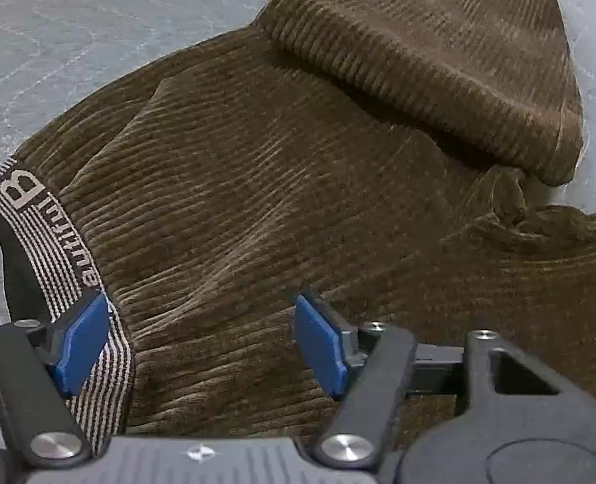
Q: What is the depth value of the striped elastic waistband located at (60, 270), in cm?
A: Roughly 26.6 cm.
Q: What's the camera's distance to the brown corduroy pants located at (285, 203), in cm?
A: Roughly 30.4 cm.
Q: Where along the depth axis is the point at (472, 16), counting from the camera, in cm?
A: Roughly 40.0 cm.
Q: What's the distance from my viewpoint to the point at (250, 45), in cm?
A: Roughly 37.1 cm.
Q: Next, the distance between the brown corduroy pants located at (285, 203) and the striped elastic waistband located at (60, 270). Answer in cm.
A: Roughly 14.3 cm.
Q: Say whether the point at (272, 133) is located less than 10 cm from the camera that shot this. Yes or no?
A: No.
